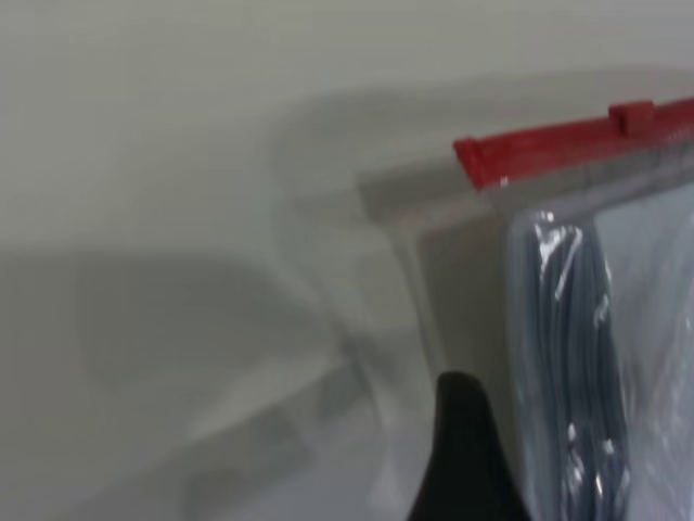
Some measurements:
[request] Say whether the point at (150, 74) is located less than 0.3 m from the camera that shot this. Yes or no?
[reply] Yes
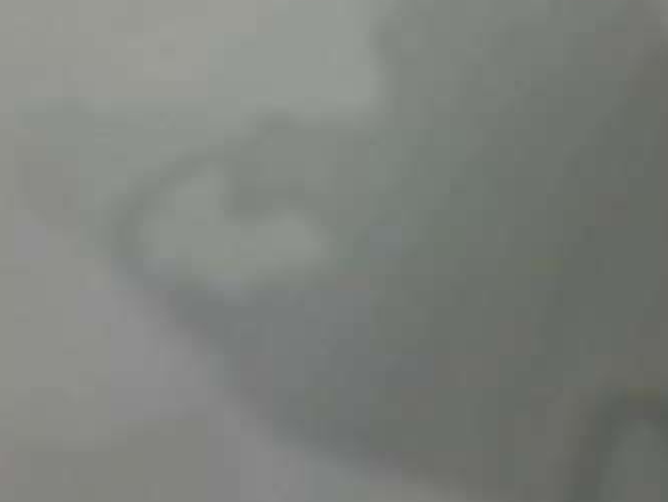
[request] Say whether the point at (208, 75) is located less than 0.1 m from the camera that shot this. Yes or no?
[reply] No
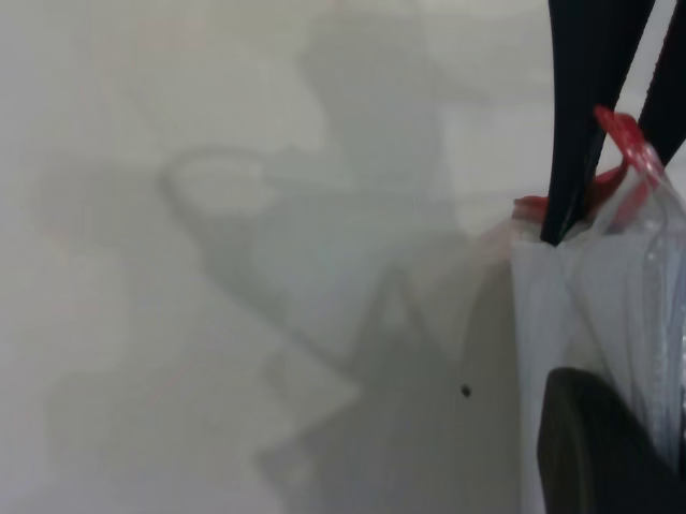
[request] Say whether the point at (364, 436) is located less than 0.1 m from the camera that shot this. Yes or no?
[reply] No
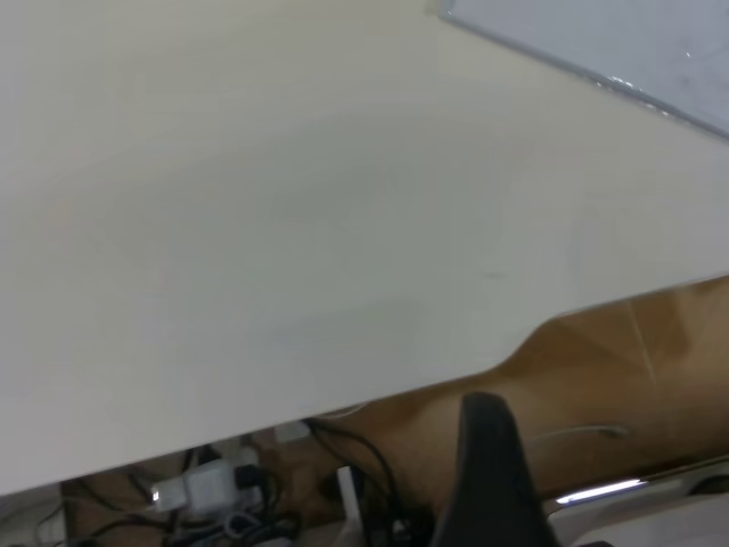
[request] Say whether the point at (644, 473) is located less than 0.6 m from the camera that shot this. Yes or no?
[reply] No
